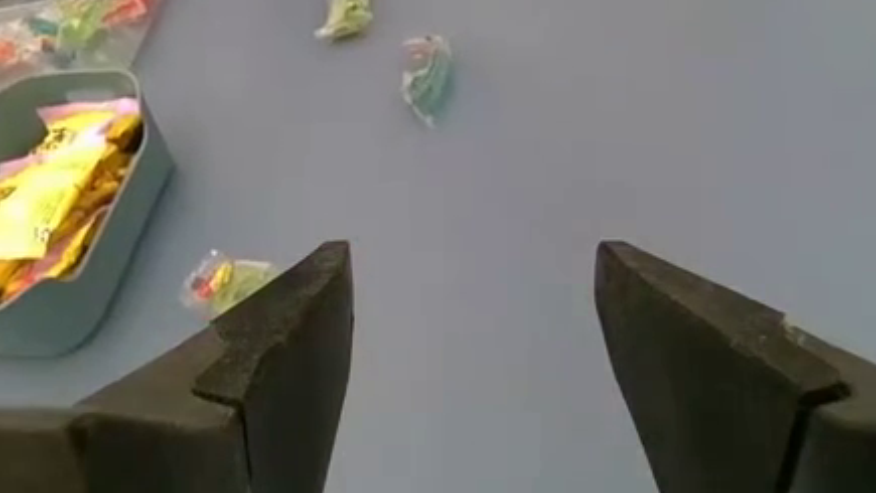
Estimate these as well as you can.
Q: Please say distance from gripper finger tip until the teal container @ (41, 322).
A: around 26 centimetres
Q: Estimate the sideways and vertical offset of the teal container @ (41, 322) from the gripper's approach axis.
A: left: 18 centimetres, then down: 11 centimetres
